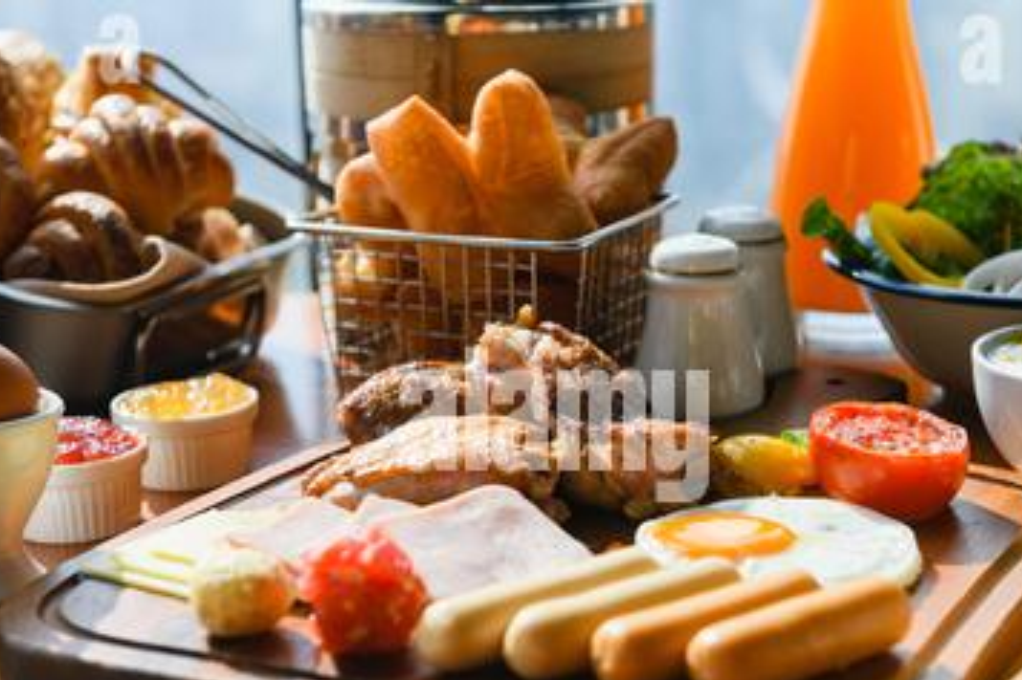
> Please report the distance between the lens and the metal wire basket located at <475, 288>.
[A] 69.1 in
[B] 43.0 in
B
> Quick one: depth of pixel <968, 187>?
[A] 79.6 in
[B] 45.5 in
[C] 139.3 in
B
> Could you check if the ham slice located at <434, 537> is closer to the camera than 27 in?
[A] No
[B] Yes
A
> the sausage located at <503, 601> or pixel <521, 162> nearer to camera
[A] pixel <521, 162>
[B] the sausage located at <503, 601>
B
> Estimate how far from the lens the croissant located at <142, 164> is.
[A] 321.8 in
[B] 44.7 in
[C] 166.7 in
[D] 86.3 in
B
